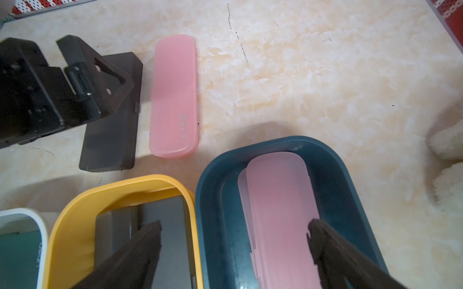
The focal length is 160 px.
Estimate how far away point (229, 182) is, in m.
0.241
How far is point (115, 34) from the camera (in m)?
0.356
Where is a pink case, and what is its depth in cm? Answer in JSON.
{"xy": [174, 116], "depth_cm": 26.9}
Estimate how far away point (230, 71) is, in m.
0.303
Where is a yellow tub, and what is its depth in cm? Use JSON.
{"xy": [71, 243], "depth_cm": 19.3}
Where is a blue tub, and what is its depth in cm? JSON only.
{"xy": [222, 232], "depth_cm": 22.0}
